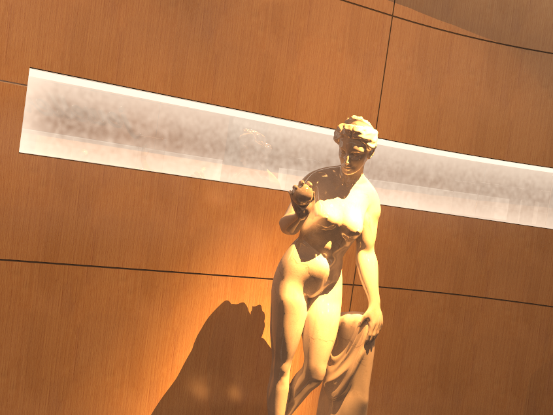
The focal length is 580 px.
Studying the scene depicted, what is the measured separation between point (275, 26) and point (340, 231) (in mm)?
1262

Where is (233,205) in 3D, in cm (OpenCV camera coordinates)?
(-24, -1, 322)

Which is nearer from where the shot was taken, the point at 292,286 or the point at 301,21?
the point at 292,286

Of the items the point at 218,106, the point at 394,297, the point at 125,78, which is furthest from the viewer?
the point at 394,297

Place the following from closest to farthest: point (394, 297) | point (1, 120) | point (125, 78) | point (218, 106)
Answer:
point (1, 120) → point (125, 78) → point (218, 106) → point (394, 297)

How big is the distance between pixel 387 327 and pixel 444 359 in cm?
49

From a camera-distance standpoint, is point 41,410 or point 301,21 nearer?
point 41,410

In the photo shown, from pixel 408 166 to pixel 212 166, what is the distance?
129 centimetres

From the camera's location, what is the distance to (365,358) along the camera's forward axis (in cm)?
278

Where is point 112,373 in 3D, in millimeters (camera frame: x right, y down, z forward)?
(-851, 864, 3026)

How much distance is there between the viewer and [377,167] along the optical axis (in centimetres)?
358

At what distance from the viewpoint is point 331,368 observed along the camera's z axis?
288 centimetres

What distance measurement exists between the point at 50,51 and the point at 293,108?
4.26 feet

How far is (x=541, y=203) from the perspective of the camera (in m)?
3.84

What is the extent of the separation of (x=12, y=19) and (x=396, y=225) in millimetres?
2401

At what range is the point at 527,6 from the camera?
377 centimetres

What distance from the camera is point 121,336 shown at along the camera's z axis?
3.03 meters

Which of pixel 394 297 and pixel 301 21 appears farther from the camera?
pixel 394 297

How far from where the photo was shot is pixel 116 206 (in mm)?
2967

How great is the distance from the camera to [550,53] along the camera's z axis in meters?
3.81

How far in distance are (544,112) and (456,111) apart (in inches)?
24.5

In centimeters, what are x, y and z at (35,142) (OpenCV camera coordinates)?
(-115, -31, 280)

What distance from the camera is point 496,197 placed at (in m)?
3.81
